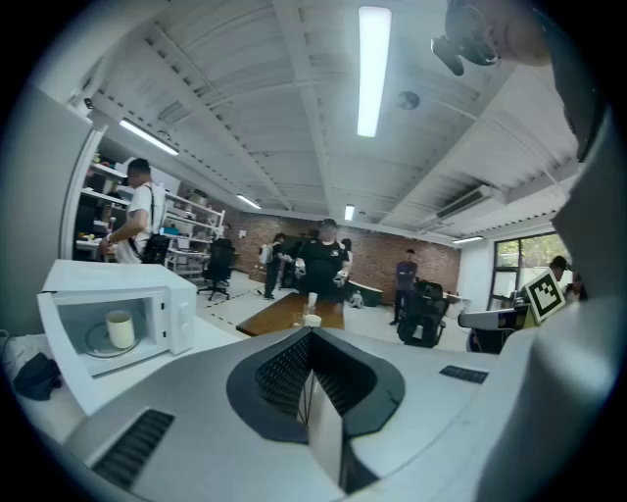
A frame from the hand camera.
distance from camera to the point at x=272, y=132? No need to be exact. 186 cm
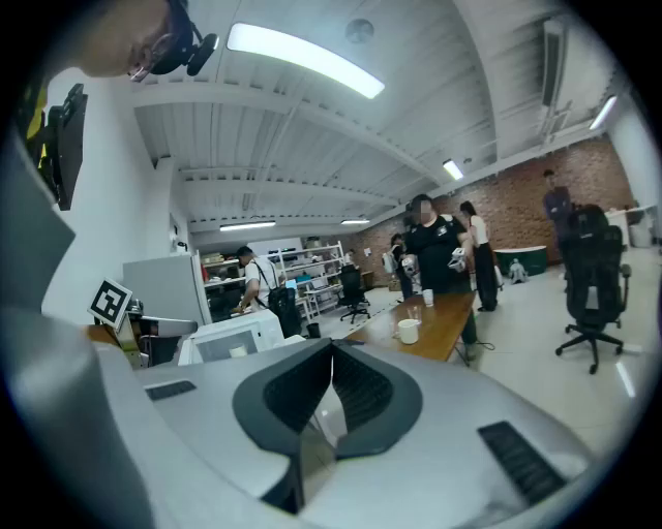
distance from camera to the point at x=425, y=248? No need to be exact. 131 cm
